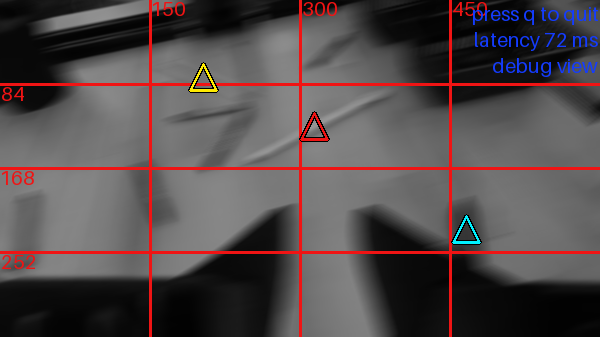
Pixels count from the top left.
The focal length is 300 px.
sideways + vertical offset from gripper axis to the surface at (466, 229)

12.1 cm to the right; 7.1 cm down

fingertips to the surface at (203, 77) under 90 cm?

yes

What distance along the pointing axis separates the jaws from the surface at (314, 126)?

approx. 23.1 cm

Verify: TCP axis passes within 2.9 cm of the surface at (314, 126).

yes

